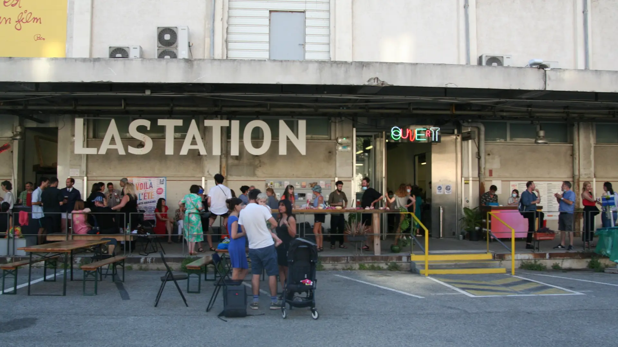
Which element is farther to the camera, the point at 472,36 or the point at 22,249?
the point at 472,36

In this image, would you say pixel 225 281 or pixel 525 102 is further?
pixel 525 102

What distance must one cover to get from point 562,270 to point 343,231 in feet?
18.2

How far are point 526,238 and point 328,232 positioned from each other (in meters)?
5.95

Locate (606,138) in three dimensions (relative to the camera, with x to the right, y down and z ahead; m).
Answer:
(9.82, -1.14, 15.77)

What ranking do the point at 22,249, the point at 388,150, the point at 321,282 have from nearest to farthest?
the point at 22,249 < the point at 321,282 < the point at 388,150

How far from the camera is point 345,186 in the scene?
14688 millimetres

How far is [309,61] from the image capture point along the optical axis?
11727 millimetres

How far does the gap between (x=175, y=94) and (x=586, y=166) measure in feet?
42.5

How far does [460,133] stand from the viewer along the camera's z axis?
1534 centimetres

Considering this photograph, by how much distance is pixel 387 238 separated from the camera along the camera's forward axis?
50.8ft

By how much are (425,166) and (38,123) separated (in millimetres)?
12673

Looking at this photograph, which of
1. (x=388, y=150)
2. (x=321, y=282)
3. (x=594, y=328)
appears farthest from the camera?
(x=388, y=150)

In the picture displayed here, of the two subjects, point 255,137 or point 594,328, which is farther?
point 255,137

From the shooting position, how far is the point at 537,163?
15.5 metres

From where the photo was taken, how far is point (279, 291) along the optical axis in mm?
8617

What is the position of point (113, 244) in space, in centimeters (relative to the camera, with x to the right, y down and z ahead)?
(-430, 156, 1054)

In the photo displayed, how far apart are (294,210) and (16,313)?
608 centimetres

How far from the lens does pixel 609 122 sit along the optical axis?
617 inches

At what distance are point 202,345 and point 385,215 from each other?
9.66 meters

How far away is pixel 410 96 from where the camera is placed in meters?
13.0

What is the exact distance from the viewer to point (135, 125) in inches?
539

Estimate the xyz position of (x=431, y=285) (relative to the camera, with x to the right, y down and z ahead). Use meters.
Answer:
(2.45, 2.24, 9.59)
